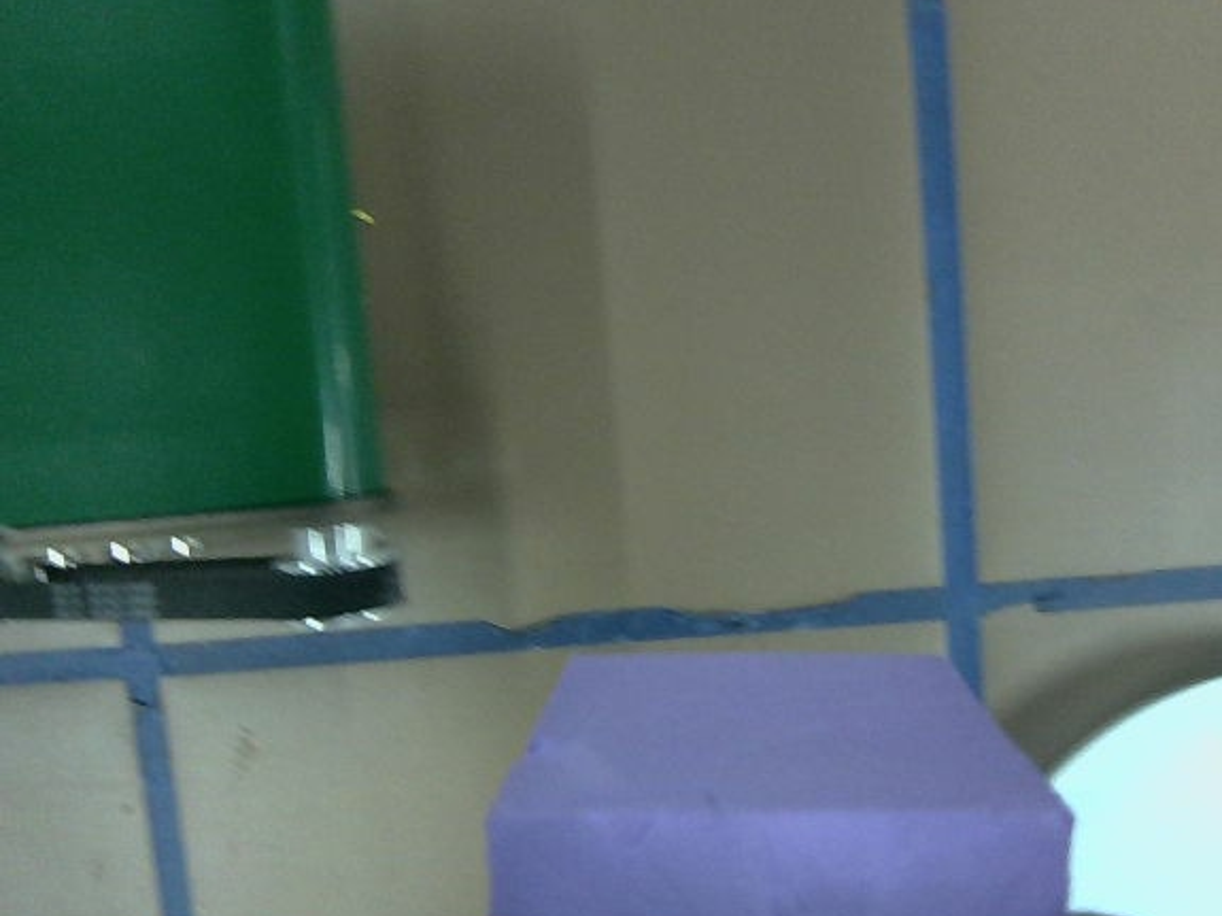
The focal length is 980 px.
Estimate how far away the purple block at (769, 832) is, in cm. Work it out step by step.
Real size ≈ 6.5 cm
Endpoints: (487, 832), (1070, 832)
Size in the image = 1070 − 487 = 583 px
Distance = focal length × real size ÷ size in the image = 980 × 6.5 ÷ 583 = 10.9 cm
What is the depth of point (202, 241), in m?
0.271
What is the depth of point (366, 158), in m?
0.294
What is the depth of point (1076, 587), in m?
0.310
